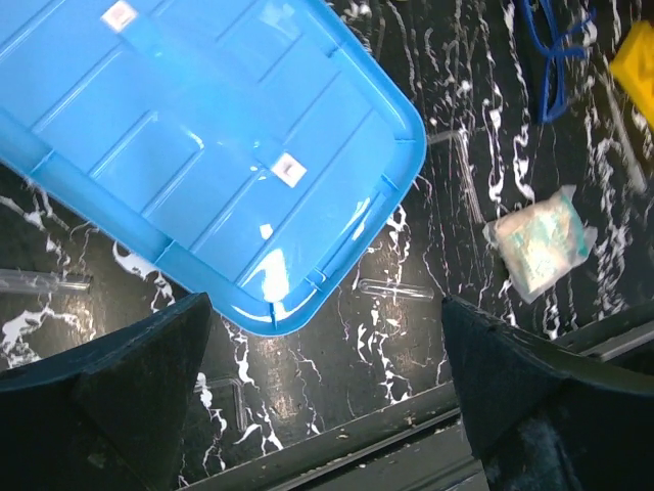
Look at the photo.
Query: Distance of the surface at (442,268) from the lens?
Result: 15.4 in
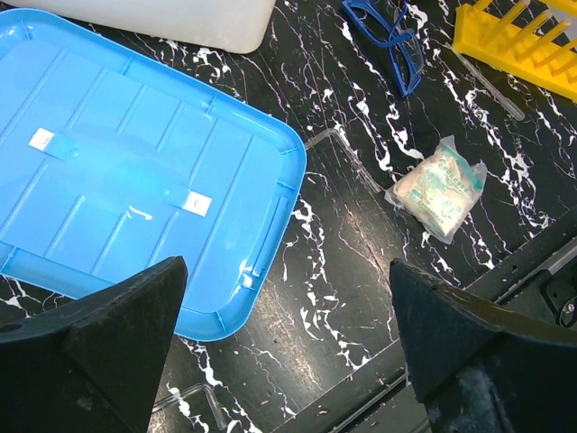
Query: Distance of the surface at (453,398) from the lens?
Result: 3.6 in
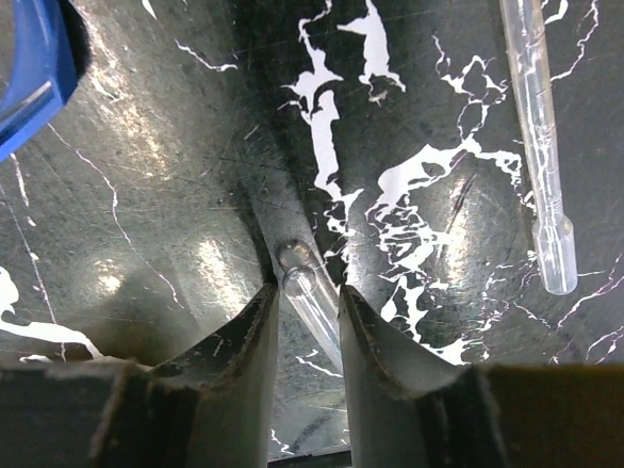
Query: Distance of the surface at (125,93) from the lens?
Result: 3.7 in
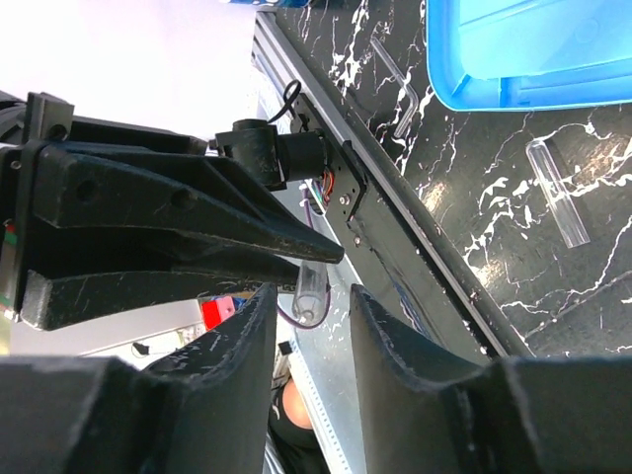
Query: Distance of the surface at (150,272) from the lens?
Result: 5.8 in
